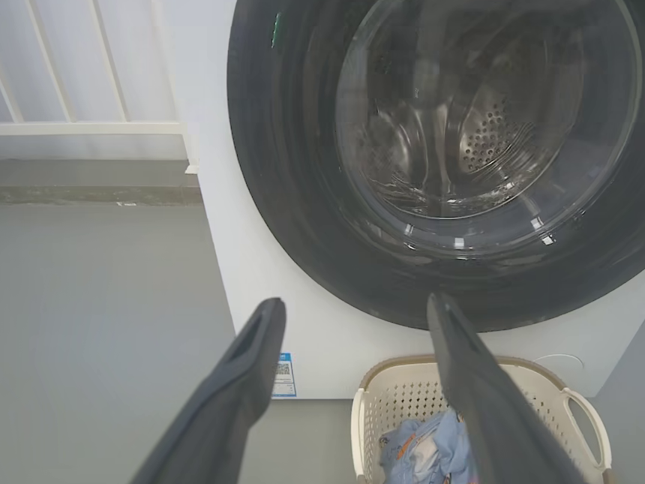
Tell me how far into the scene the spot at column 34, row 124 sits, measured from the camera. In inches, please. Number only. 44.0
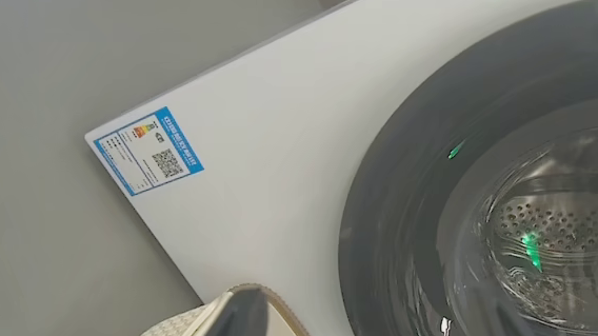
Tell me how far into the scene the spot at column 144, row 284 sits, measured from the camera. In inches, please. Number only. 22.5
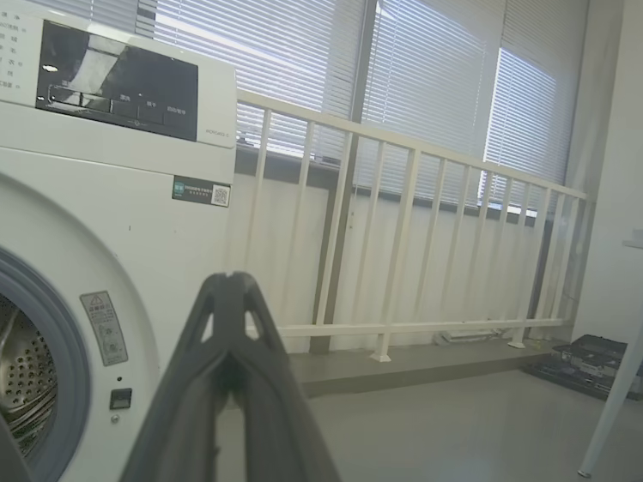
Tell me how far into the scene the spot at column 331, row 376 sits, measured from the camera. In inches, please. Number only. 63.8
